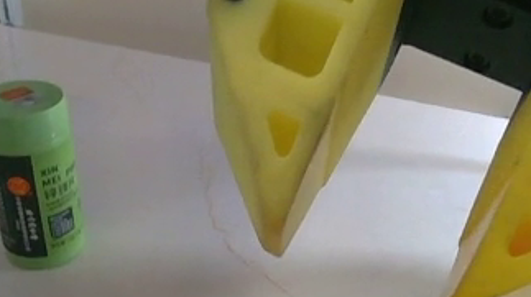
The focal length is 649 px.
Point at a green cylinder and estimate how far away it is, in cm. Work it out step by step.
Pixel: (30, 172)
Endpoints: (15, 82), (51, 267)
Apparent size = sqrt((51 - 15)^2 + (267 - 82)^2) = 188 px
True size: about 11.4 cm
Depth = focal length * true size / apparent size = 649 * 11.4 / 188 = 39.4 cm
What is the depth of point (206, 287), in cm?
40.0
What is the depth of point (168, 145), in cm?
54.3
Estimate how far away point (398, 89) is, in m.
0.732
